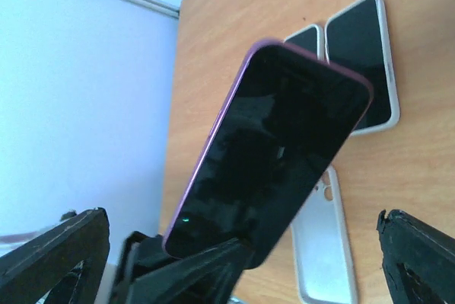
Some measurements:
[request] Determine if the end effector, advanced 3 cm along its pointing direction, would still be short of the purple-edged phone at (293, 106).
[reply] yes
[request] Relative to my gripper, is the white plastic phone case at (323, 264) on the left or the right?
[reply] right
[request] Please say if the purple-edged phone at (293, 106) is on the left or right of the tool.
[reply] right
